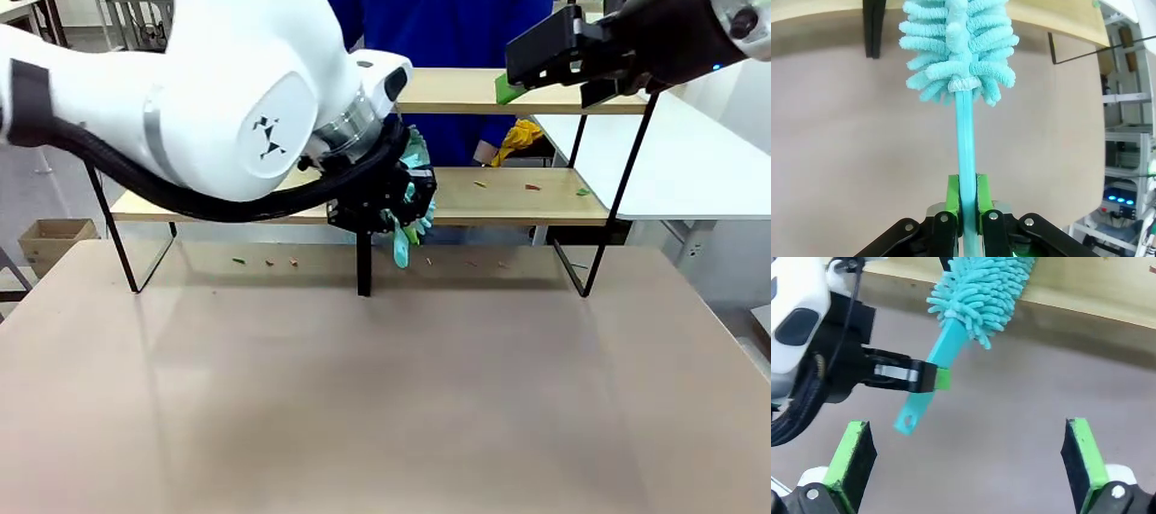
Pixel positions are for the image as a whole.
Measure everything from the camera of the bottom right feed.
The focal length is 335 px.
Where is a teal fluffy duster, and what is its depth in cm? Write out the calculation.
Position in the image: (990, 278)
Endpoints: (950, 268), (1014, 304)
Size in pixels = sqrt((1014 - 950)^2 + (304 - 268)^2) = 73 px
Physical size: about 9.0 cm
Distance from the camera = focal length * physical size / size in pixels = 335 * 9.0 / 73 = 41.3 cm
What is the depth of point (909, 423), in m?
0.34
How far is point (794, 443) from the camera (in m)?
0.62
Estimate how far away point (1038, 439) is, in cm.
53.6
